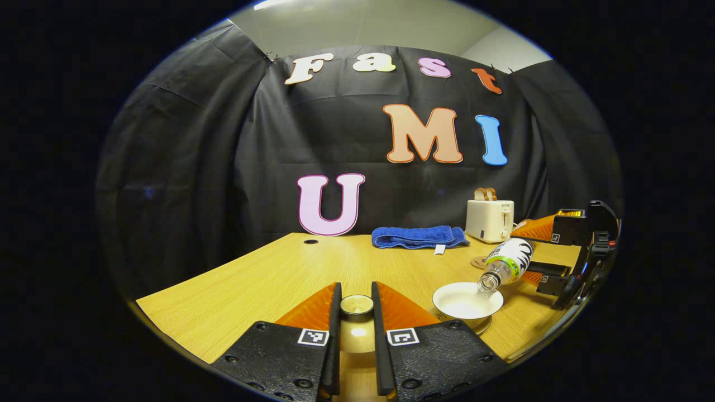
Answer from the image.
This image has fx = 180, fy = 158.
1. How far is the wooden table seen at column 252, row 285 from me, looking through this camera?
Around 26.0cm.
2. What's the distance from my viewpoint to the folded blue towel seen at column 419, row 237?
57.5cm, roughly.
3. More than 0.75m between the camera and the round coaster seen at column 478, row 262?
Nope
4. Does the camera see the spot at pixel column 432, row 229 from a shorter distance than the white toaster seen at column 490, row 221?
Nope
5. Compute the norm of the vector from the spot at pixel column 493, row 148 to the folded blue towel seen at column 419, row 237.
Straight line: 72.0cm.
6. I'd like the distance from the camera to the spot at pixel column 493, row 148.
Depth: 71.6cm.
